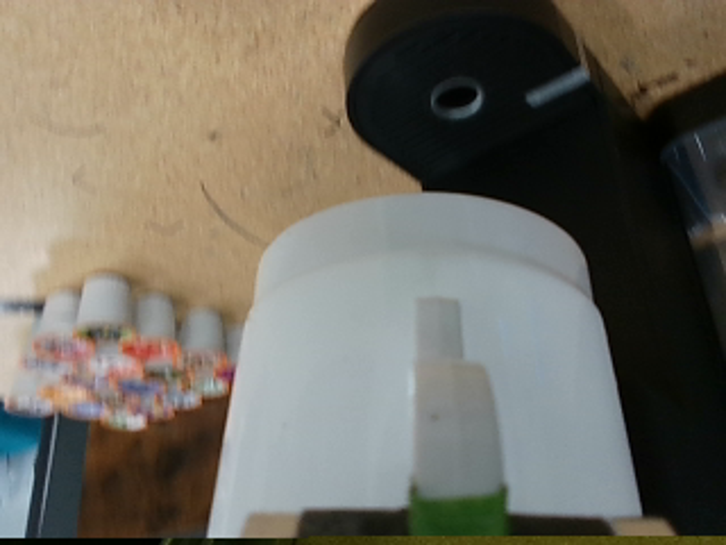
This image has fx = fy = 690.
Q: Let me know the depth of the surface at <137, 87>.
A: 15.3 inches.
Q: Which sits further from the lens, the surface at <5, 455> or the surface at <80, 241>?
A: The surface at <5, 455>.
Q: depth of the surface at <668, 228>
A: 14.8 inches.
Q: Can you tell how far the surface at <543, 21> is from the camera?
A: 12.9 inches.
